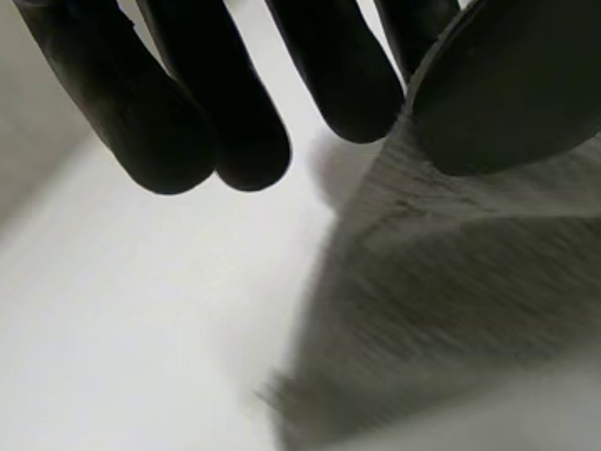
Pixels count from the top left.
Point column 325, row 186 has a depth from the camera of 35.6 cm.
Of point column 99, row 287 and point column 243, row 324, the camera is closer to point column 243, row 324.
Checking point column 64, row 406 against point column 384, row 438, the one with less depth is point column 384, row 438.
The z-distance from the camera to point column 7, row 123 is 63.8 cm.
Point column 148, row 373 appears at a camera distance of 34.1 cm.
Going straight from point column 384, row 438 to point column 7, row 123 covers 54.0 cm.
